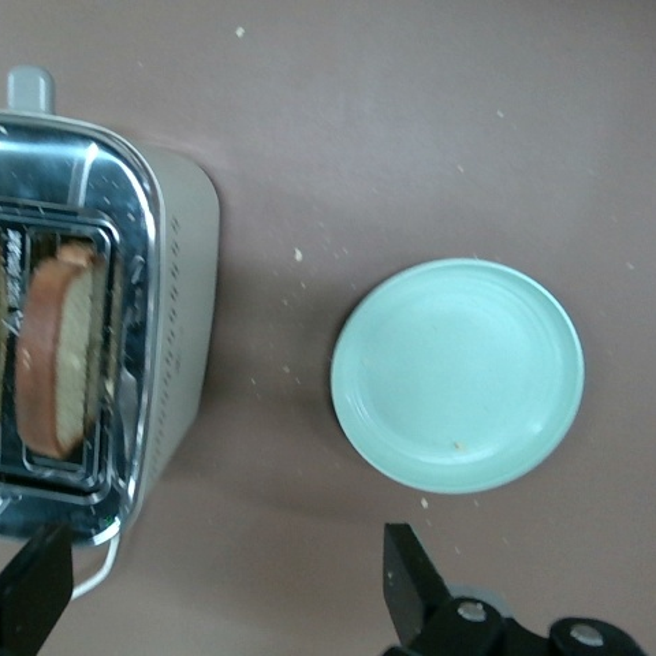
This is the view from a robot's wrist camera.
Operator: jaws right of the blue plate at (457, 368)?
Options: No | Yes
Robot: No
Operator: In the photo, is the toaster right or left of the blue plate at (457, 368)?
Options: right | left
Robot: left
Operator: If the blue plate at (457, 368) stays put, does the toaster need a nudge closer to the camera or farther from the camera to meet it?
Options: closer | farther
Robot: farther
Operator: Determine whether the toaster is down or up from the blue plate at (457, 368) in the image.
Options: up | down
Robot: up
